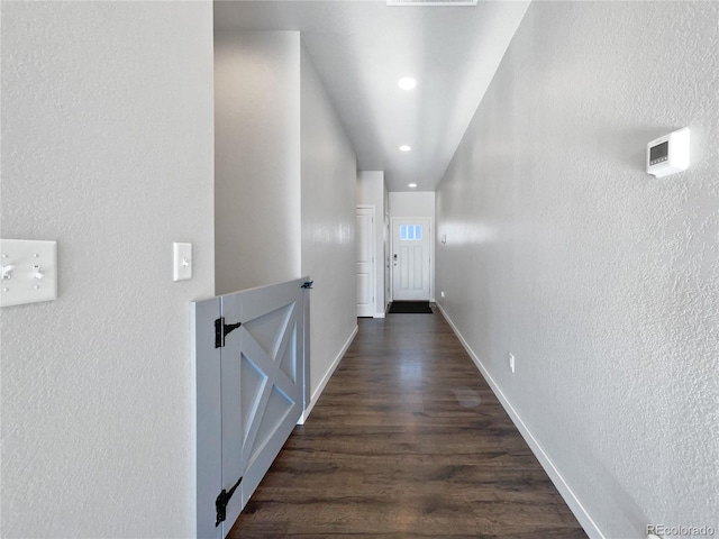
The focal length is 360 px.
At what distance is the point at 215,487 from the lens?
4.18ft

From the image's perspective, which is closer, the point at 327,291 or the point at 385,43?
the point at 385,43

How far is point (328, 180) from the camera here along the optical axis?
3305mm

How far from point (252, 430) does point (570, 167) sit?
1.80 metres

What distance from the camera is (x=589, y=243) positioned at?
1.40 metres

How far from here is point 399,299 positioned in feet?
27.7

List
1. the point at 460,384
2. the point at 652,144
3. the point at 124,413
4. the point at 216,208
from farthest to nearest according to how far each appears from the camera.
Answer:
the point at 460,384
the point at 216,208
the point at 652,144
the point at 124,413

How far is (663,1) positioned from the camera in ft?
3.32

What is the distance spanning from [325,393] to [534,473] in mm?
1555

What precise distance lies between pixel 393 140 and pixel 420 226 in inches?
152

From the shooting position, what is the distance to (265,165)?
7.82 ft

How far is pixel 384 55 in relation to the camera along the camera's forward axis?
256 cm

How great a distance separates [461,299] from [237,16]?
11.8 ft

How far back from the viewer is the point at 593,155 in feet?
4.48

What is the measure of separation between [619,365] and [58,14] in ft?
5.75

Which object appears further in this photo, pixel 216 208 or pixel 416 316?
pixel 416 316

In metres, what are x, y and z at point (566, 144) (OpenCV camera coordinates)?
(0.91, -0.55, 1.58)

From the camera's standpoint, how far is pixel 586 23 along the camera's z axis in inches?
55.3

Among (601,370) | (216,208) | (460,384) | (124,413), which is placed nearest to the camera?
(124,413)

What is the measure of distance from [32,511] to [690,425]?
4.85ft

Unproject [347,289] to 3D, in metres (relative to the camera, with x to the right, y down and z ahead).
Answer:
(-0.14, 0.23, 4.27)

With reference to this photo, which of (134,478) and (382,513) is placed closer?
(134,478)

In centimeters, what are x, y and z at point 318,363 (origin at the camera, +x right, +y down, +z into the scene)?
(-32, 73, 281)
